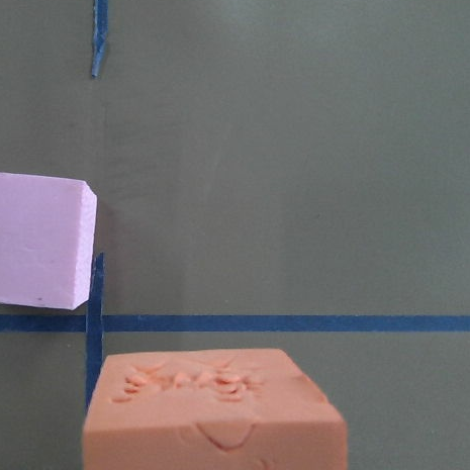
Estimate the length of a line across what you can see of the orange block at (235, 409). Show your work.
True span: about 7.0 cm
Edges: (89, 409), (336, 409)
Span in pixels = 336 - 89 = 247 px
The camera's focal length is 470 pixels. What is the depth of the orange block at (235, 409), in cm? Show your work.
Distance = focal length * true span / span in pixels = 470 * 7.0 / 247 = 13.3 cm
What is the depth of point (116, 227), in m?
0.28
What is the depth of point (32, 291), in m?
0.22
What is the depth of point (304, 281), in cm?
28.6
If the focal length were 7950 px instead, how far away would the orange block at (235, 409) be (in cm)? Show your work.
Distance = focal length * true span / span in pixels = 7950 * 7.0 / 247 = 225.3 cm
